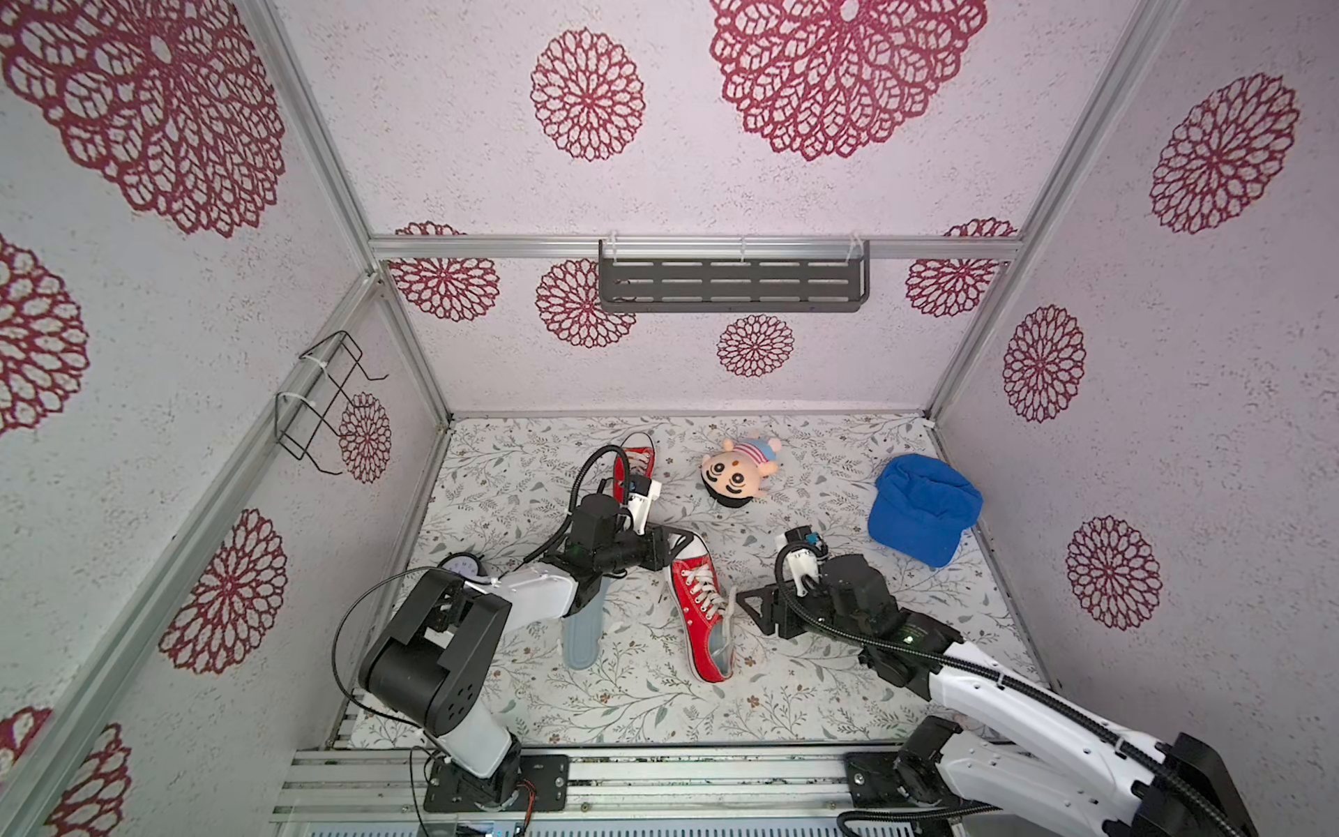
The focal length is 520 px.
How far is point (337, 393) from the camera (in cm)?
82.2
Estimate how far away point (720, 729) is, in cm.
80.8
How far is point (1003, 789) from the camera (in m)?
0.566
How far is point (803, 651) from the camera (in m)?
0.884
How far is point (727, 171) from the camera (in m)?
0.863
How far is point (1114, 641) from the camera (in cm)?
79.1
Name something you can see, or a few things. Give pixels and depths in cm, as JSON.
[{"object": "blue cap", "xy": [921, 510], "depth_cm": 102.3}, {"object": "plush doll head toy", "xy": [732, 476], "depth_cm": 101.7}]
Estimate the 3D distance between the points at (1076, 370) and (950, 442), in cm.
39.4
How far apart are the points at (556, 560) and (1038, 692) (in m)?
0.563
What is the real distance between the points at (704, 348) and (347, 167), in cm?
71.5
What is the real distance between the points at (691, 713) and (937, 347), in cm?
91.9
